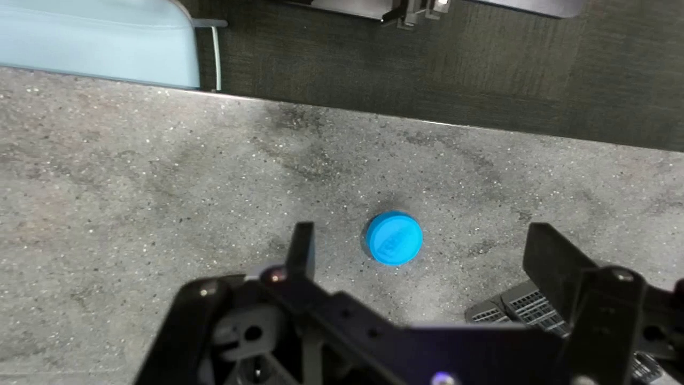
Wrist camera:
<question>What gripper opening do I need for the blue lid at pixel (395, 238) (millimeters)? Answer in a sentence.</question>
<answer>A grasp on the blue lid at pixel (395, 238) requires a jaw opening of about 78 millimeters.</answer>
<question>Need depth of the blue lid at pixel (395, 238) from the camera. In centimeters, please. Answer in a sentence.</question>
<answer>From the lens, the blue lid at pixel (395, 238) is about 51.6 centimeters away.</answer>
